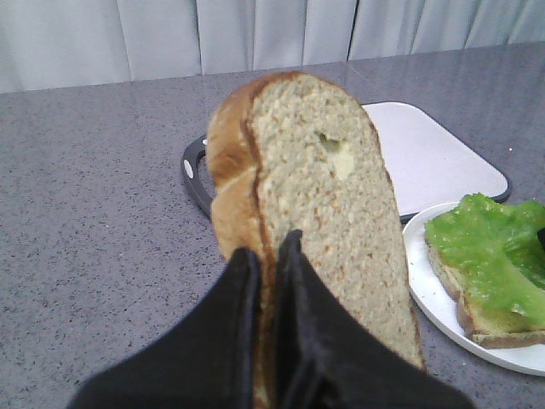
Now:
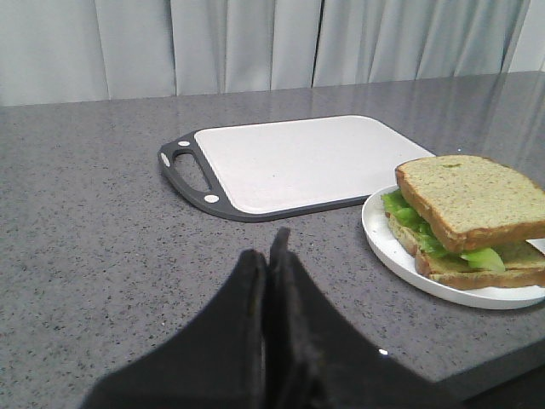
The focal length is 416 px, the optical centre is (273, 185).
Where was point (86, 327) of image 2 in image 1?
hidden
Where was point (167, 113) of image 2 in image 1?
[191, 99]
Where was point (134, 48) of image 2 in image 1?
[156, 25]
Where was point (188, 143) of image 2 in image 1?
hidden
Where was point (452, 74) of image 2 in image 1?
[506, 41]
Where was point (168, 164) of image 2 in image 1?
[191, 175]
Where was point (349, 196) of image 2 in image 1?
hidden
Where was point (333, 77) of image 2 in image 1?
[372, 49]
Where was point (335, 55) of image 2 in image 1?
[376, 25]
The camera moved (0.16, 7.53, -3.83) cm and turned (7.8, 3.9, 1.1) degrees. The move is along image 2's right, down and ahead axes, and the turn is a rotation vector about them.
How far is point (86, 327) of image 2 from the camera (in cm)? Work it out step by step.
Same point in image 1: hidden, so can't triangulate
Estimated depth ≈ 30.0 cm
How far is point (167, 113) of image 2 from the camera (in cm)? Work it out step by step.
Same point in image 1: (191, 99)
Lens distortion: small
With the camera's turn undone = (191, 99) rotated by (-7.8, -3.9, -1.1) degrees = (162, 158)
Disparity in y = 158 - 113 = 45 px
Pixels from centre = 158 - 185 = -27 px
Depth = (focal length * move down - pixels from centre * move ahead) / disparity = (416 * 7.53 - (-27) * (-3.83)) / 45 = (3132.48 - 103.41) / 45 = 3029.07 / 45 = 67.3 cm
